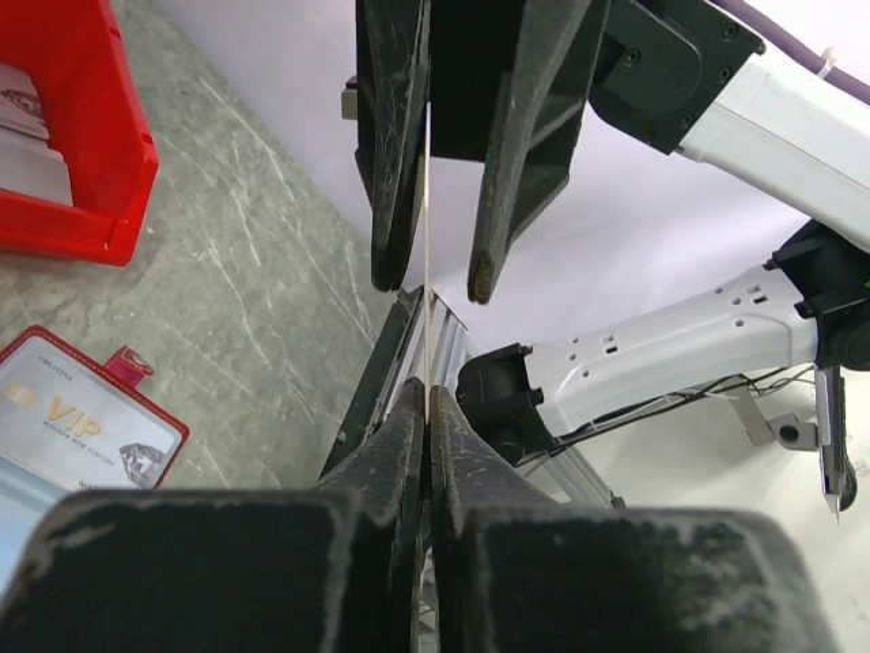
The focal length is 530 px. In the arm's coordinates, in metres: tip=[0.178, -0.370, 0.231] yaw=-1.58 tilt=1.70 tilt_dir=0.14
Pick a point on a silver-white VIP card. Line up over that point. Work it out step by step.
Silver-white VIP card: at (71, 427)
Spot straight below the gripper: (76, 615)
Error right in the image ≈ -0.050 m
Error up in the image ≈ 0.068 m
Image right, in the arm's axes = (cos(yaw), sin(yaw)) = (cos(-1.58), sin(-1.58)) = (-0.009, -1.000)
Image up, in the arm's axes = (-sin(yaw), cos(yaw)) = (1.000, -0.009)
Move = error right * image right + error up * image up = -0.050 * (-0.009, -1.000) + 0.068 * (1.000, -0.009) = (0.068, 0.049) m
Goal = tip + move = (0.178, -0.370) + (0.068, 0.049) = (0.246, -0.321) m
Distance to move = sqrt(0.068^2 + 0.049^2) = 0.084 m
Lined up before the move (within 0.02 m)? 0.084 >= 0.02, so no
